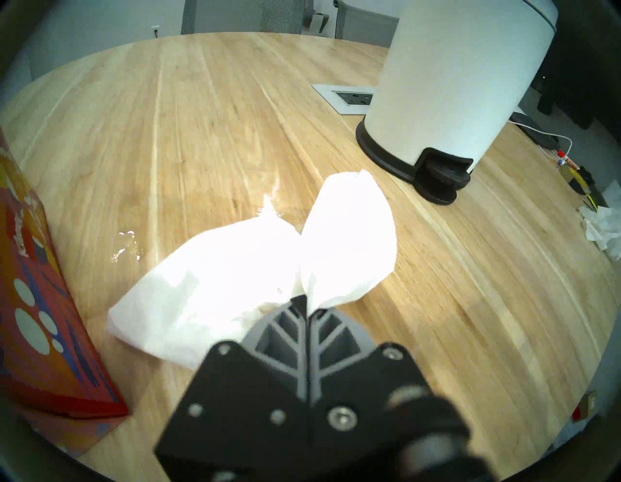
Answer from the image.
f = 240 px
<question>What's the depth of the spot at pixel (x=510, y=181) in this frame?
A: 22.7 in
B: 36.2 in
C: 14.2 in
D: 8.9 in</question>
<answer>C</answer>
<question>Which is farther away in this picture, the spot at pixel (x=240, y=122) or the spot at pixel (x=487, y=438)?
A: the spot at pixel (x=487, y=438)
B: the spot at pixel (x=240, y=122)</question>
<answer>B</answer>
<question>What is the distance between the spot at pixel (x=438, y=76) and the spot at pixel (x=240, y=122), measured point to point?
A: 9.4 in
B: 14.3 in</question>
<answer>A</answer>
<question>Report the depth value at the spot at pixel (x=343, y=178).
A: 5.4 in
B: 9.7 in</question>
<answer>A</answer>
<question>depth from camera for the spot at pixel (x=452, y=23)
A: 1.9 in
B: 6.5 in
C: 3.5 in</question>
<answer>B</answer>
<question>How far off is the spot at pixel (x=452, y=23) from the spot at pixel (x=148, y=430)?
A: 6.2 in
B: 9.7 in
C: 15.0 in</question>
<answer>C</answer>
<question>How far is the spot at pixel (x=148, y=430) from where the picture was taken?
A: 1.2 in
B: 7.9 in
C: 2.3 in
D: 4.3 in</question>
<answer>D</answer>
<question>What depth would a depth sensor at the camera report for the spot at pixel (x=438, y=76)?
A: 4.1 in
B: 8.0 in</question>
<answer>B</answer>
